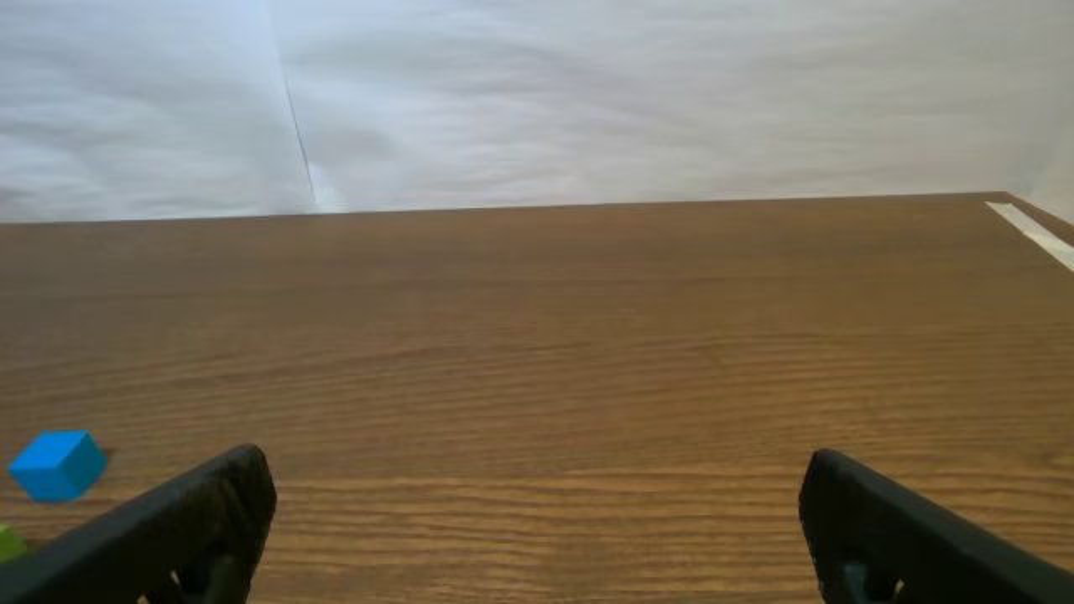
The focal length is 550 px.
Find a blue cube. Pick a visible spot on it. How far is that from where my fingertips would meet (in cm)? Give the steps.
Where the fingertips would meet: at (536, 476), depth ≈ 9.9 cm
Blue cube: at (59, 467), depth ≈ 29.8 cm
Ahead = object depth - fingertip depth = 29.8 - 9.9 = 19.9 cm
Right of the fingertips ≈ -26.0 cm
Down from the fingertips ≈ 5.7 cm
Total distance = √(ahead² + right² + down²) = √(19.9² + (-26.0)² + 5.7²) = 33.2 cm
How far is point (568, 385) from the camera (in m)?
0.38
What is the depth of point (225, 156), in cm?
61.0
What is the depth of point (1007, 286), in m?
0.47
